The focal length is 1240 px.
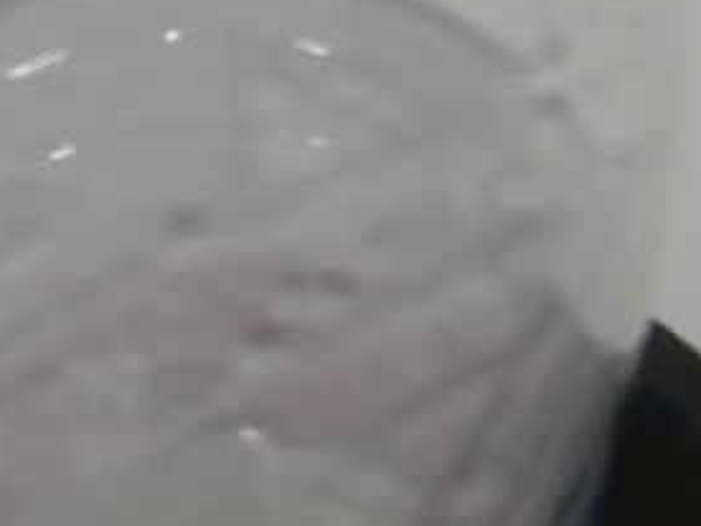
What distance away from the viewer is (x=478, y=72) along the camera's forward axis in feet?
0.94

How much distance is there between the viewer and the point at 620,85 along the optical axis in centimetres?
28.2

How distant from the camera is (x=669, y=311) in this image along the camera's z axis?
0.24 m

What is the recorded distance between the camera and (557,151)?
268 mm

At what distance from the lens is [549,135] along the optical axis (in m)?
0.27

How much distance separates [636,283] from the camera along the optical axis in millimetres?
242
